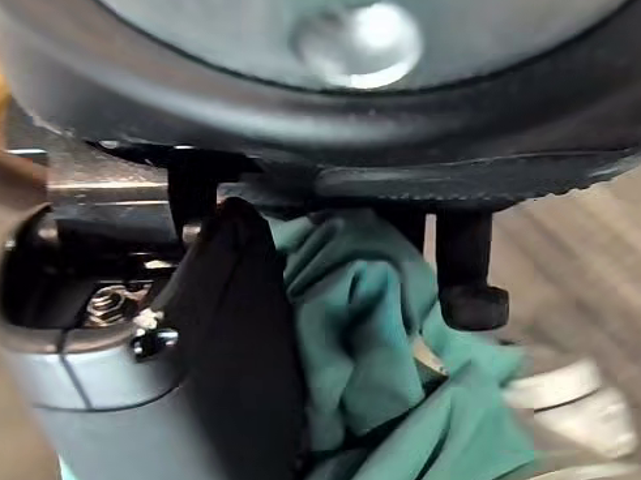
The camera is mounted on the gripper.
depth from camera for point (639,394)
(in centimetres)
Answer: Approx. 46.6 cm
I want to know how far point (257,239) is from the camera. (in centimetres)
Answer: Approx. 7.4 cm
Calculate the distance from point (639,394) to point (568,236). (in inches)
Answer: Approx. 8.5 in
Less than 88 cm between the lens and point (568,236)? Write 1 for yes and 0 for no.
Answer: 1
